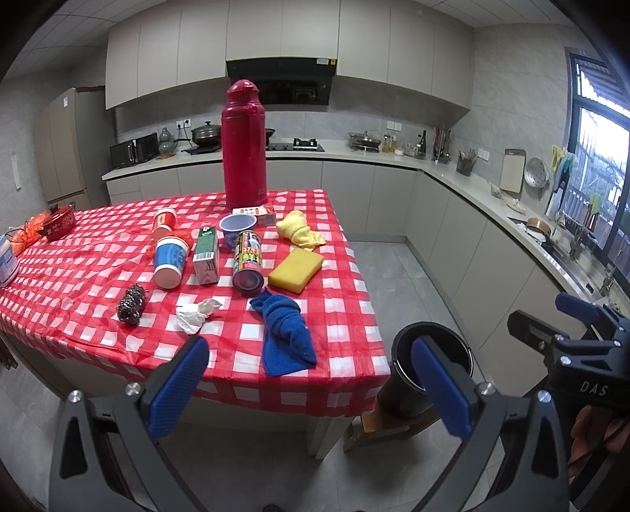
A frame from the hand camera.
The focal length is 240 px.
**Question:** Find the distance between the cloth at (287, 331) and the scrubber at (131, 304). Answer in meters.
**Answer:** The distance is about 0.260 m.

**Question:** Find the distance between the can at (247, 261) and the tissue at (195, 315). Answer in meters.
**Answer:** The distance is about 0.124 m.

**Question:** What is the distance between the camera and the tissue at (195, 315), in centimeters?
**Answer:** Close to 32.3 cm.

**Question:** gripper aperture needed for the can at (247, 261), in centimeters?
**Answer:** Something like 4.6 cm.

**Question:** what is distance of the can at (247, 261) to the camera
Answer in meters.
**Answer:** Approximately 0.391 m.

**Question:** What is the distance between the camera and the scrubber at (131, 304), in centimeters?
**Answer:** 31.1 cm or so.

